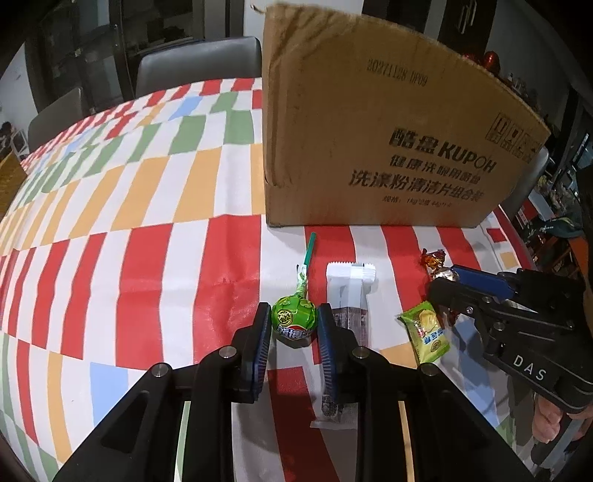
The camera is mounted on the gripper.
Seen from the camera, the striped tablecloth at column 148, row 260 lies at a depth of 149 mm.
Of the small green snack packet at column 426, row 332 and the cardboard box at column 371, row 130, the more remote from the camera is the small green snack packet.
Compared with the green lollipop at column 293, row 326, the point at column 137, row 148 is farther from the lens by 119 mm.
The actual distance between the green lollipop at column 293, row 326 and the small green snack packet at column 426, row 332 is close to 87 mm.
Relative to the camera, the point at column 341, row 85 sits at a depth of 79 mm.
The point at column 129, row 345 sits 114 mm from the camera.
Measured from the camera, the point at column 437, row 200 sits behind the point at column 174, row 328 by 26 mm.
